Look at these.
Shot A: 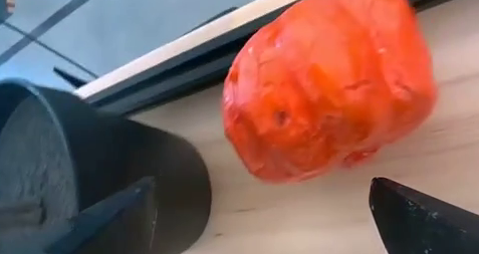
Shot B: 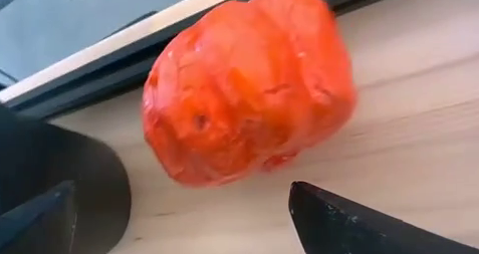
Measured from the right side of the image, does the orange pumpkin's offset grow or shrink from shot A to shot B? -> grow
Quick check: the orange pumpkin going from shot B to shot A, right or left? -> right
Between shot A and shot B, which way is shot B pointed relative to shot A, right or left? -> right
